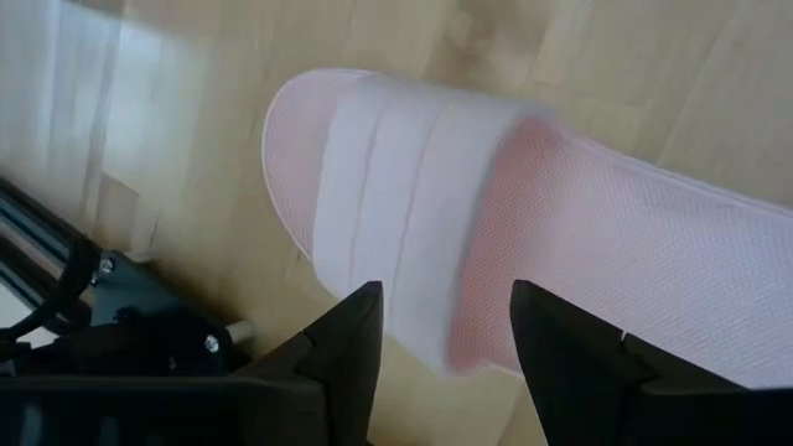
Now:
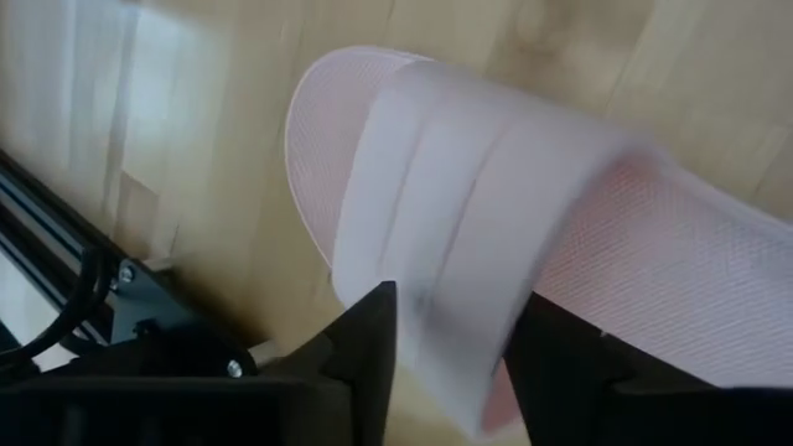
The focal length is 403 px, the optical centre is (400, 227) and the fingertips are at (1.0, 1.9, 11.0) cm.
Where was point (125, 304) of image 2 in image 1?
[105, 294]
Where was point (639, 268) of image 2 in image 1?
[554, 219]
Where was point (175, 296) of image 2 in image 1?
[155, 284]
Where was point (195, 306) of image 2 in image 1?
[174, 292]
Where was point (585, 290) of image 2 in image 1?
[515, 246]
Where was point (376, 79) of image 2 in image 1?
[337, 92]
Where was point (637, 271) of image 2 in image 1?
[553, 223]
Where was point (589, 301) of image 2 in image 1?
[520, 256]
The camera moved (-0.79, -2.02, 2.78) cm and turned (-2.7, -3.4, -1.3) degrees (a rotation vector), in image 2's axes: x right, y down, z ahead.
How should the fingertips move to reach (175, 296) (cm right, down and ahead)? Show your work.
Same point in image 1: (155, 284)
Lens distortion: small
Without the rotation = (155, 284) rotated by (2.7, 3.4, 1.3) degrees = (187, 258)
Parallax in y = 258 - 296 = -38 px
Pixels from centre = 258 - 227 = 31 px
Depth = (focal length * move down - pixels from centre * move ahead) / parallax = (403 * (-2.02) - 31 * 2.78) / (-38) = (-814.06 - 86.18) / (-38) = -900.24 / (-38) = 23.7 cm
Right of the camera: about -13.4 cm
Down from the camera: about 4.1 cm
Offset = (right, down, depth) - fingertips = (-13.4, 4.1, 23.7) - (1.0, 1.9, 11.0) = (-14.4, 2.2, 12.7) cm
Would closing now pinch that exact spot? no
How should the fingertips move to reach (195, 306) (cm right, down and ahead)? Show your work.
Same point in image 1: (174, 292)
Lens distortion: small
Without the rotation = (174, 292) rotated by (2.7, 3.4, 1.3) degrees = (205, 266)
Parallax in y = 266 - 306 = -40 px
Pixels from centre = 266 - 227 = 39 px
Depth = (focal length * move down - pixels from centre * move ahead) / parallax = (403 * (-2.02) - 39 * 2.78) / (-40) = (-814.06 - 108.42) / (-40) = -922.48 / (-40) = 23.1 cm
Right of the camera: about -11.9 cm
Down from the camera: about 4.6 cm
Offset = (right, down, depth) - fingertips = (-11.9, 4.6, 23.1) - (1.0, 1.9, 11.0) = (-12.9, 2.7, 12.1) cm
Would closing now pinch that exact spot? no
